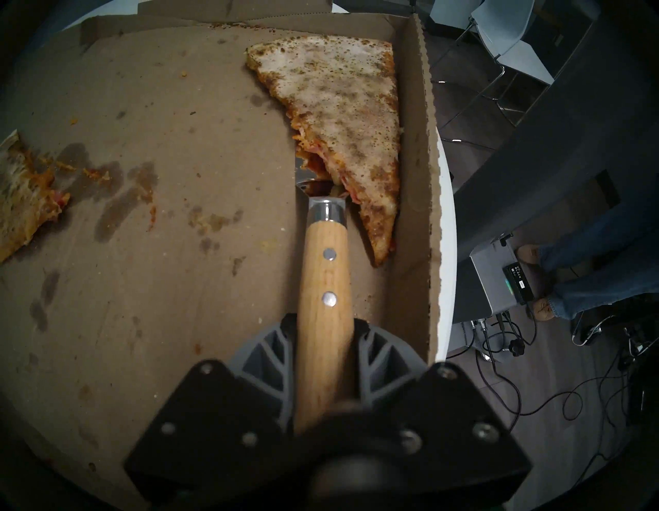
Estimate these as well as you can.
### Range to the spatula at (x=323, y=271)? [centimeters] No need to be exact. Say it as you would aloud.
Twelve centimetres.

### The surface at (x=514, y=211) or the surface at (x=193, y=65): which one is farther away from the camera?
The surface at (x=514, y=211).

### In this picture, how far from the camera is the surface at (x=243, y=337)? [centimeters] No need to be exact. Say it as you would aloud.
Thirteen centimetres.

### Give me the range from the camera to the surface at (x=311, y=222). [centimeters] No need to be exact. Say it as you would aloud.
Thirteen centimetres.

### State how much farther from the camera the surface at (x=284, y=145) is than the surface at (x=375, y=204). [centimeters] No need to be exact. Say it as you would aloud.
Two centimetres.

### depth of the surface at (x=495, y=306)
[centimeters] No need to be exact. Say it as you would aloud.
Fifty-seven centimetres.

